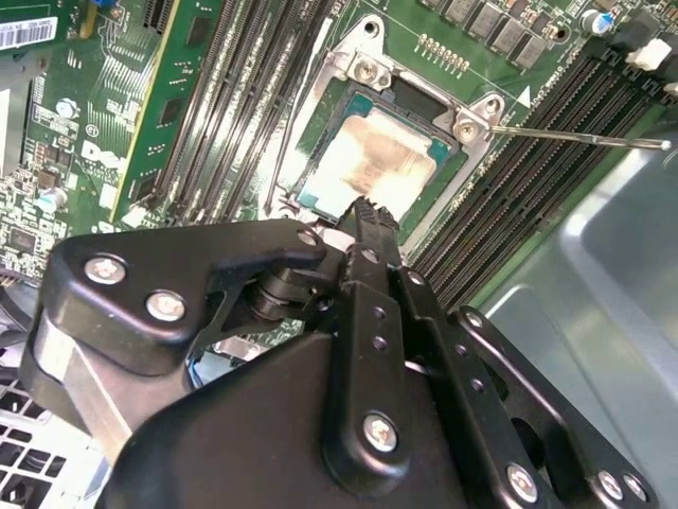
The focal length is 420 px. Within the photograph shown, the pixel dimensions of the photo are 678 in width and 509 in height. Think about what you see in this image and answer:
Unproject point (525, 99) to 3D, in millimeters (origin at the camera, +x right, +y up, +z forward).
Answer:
(74, 60, 163)

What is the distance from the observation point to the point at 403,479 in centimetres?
6.4

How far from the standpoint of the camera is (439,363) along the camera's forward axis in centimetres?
8.9

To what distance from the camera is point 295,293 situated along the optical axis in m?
0.109

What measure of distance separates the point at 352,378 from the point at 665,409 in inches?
4.53

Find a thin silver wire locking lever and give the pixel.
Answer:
(570, 136)

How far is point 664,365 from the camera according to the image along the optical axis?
0.132 meters

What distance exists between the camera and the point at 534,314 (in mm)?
189

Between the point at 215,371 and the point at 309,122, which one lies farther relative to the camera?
the point at 215,371

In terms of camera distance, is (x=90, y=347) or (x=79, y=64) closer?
(x=90, y=347)

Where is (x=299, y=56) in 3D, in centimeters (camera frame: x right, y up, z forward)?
(-1.4, 7.3, 15.5)

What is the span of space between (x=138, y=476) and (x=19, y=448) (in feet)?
0.771

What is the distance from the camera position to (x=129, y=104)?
16.7 centimetres

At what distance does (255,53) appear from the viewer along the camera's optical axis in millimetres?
154

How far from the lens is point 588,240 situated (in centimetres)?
18.1

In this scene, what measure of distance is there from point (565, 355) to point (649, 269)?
44mm

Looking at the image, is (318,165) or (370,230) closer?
(370,230)

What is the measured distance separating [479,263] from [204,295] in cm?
15.9
